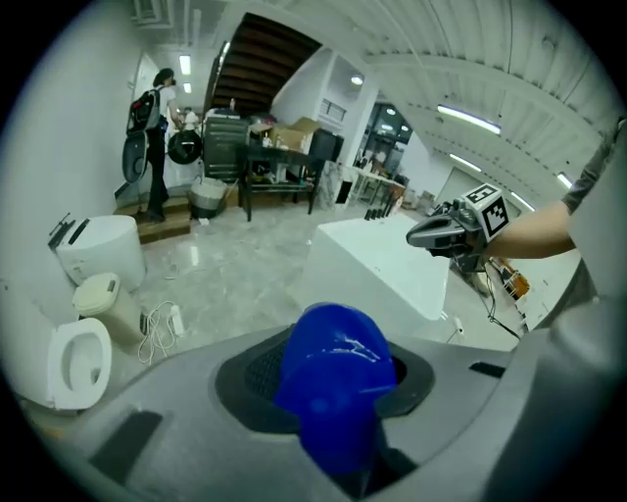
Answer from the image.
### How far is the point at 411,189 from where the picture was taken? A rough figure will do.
5.83 m

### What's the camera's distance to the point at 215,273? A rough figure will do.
1.04 m

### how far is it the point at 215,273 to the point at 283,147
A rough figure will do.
1.80 m

